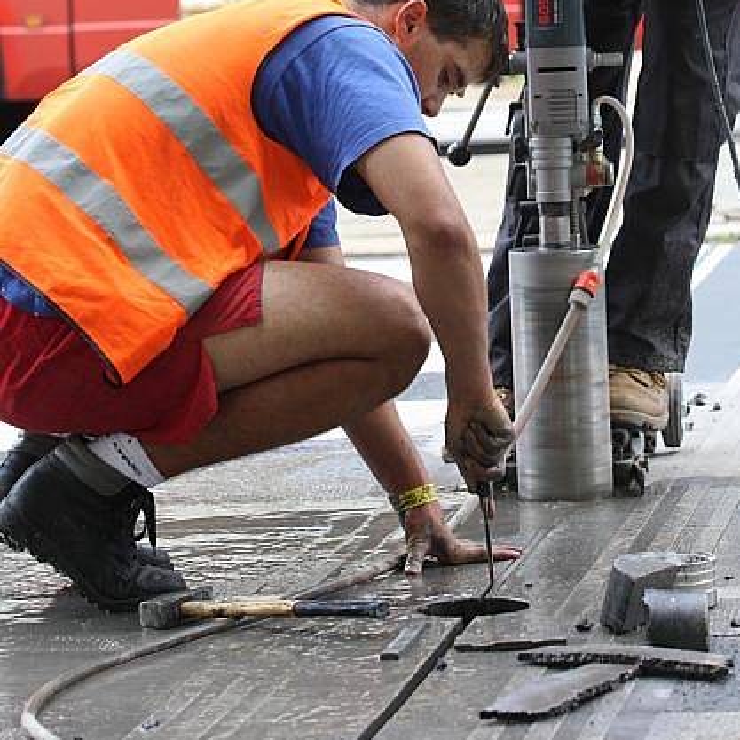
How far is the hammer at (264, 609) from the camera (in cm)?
672.5
